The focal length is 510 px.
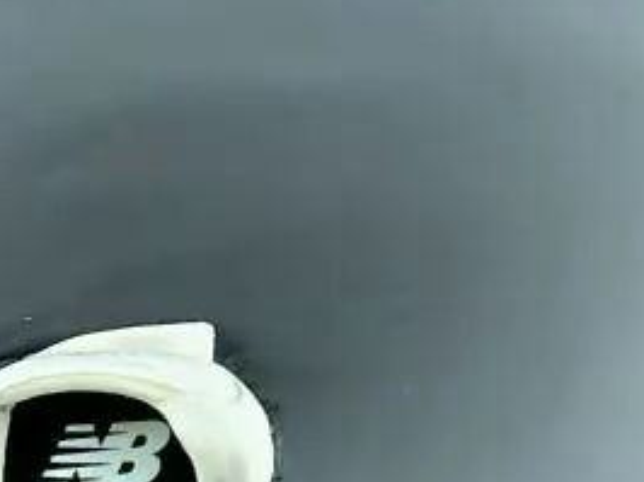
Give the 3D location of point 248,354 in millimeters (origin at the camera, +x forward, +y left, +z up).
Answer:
(239, 35, -54)

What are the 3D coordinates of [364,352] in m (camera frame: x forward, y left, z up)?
(0.256, -0.022, -0.056)

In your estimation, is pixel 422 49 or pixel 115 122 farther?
pixel 422 49

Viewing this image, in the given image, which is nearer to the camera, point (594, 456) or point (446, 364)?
point (446, 364)

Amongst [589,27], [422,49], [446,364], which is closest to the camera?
[446,364]

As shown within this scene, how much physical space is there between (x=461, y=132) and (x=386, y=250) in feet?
0.291

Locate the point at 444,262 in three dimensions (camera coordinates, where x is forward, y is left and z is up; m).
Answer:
(0.275, -0.067, -0.011)

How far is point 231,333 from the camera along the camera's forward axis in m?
0.239

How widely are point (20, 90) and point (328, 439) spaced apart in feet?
0.793

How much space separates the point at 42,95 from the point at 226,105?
0.316 ft

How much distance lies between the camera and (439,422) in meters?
0.263

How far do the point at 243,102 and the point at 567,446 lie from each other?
286 mm

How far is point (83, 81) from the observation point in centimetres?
23.5

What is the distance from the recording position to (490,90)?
0.302 meters

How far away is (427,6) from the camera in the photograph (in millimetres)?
298

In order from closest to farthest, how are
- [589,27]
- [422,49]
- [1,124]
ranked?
1. [1,124]
2. [422,49]
3. [589,27]

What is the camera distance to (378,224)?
0.267m

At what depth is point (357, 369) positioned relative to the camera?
0.254 meters

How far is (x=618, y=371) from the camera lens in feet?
1.007

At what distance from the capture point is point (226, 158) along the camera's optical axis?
24.9 centimetres

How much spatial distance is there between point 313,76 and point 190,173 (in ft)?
0.282

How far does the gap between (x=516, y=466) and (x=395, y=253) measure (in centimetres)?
15.1

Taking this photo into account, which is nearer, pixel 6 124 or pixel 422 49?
pixel 6 124
